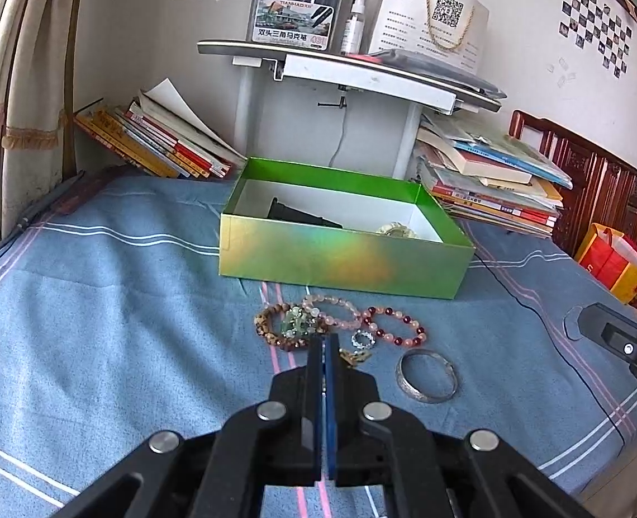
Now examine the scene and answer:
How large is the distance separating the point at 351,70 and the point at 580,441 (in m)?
0.495

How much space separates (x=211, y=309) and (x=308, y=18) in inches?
18.19

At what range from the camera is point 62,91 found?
35.4cm

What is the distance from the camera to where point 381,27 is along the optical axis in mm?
511

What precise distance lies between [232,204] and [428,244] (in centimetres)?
22.2

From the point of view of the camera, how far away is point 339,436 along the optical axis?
74mm

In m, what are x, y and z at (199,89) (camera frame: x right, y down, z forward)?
(-0.244, -0.344, 0.612)

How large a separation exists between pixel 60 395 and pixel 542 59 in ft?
3.750

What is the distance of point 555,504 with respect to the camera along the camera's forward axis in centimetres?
4.1

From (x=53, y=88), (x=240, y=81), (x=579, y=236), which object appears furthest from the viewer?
(x=579, y=236)

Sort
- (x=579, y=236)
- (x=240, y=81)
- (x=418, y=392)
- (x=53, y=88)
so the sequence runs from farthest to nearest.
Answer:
(x=579, y=236) > (x=240, y=81) > (x=53, y=88) > (x=418, y=392)

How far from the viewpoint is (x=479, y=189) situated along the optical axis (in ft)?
1.865

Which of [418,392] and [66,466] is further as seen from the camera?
[418,392]

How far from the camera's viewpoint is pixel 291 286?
36.5 centimetres

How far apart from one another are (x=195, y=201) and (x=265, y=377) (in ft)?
1.096

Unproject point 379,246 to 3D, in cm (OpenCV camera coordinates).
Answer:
(6.1, -1.3, 34.4)

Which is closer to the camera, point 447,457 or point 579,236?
point 447,457

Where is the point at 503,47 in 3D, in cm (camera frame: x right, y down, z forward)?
(46.2, -52.6, 64.9)

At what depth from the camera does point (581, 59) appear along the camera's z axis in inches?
26.63

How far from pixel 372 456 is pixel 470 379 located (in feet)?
0.863

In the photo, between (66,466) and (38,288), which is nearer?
(66,466)

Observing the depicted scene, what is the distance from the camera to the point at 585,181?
88.4 centimetres

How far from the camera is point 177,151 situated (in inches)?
20.83
